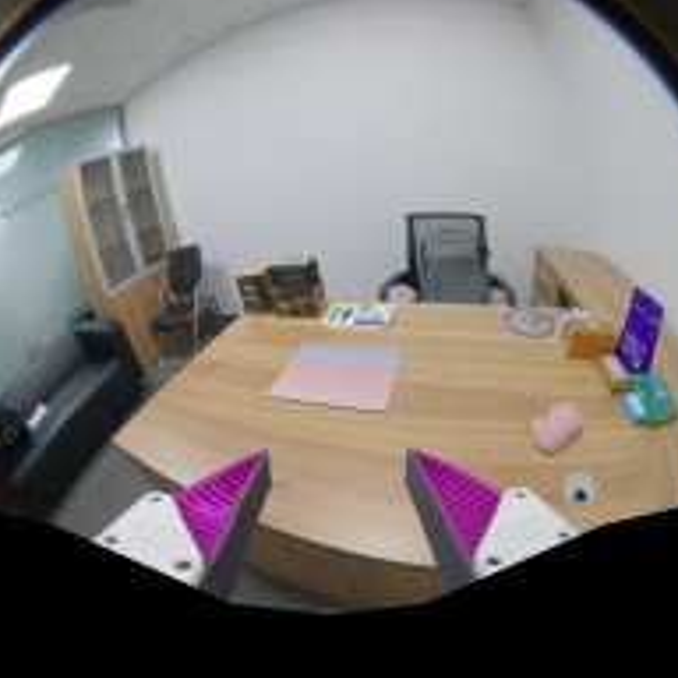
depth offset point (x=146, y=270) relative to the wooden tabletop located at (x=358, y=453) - 5.5 feet
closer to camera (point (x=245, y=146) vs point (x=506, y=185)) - Point (x=506, y=185)
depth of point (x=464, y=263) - 4.4 feet
